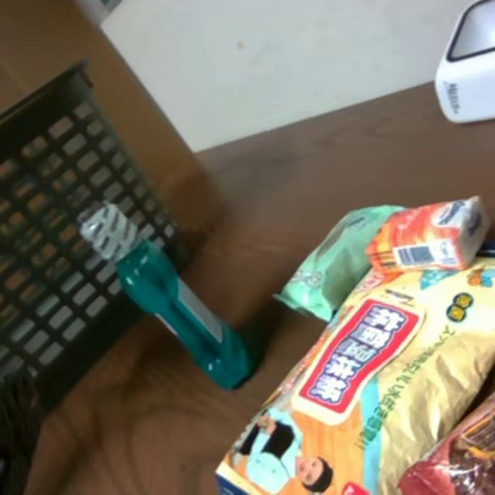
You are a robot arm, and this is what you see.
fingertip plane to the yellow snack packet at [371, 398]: 0.114 metres
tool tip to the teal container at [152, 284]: 0.242 metres
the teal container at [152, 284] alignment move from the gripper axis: left by 0.080 metres and down by 0.092 metres
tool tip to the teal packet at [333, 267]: 0.270 metres
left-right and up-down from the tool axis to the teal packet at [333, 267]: right by 0.054 metres and down by 0.098 metres
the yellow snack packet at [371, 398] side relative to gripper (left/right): right
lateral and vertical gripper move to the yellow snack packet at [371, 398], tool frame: right by 0.057 metres and down by 0.106 metres
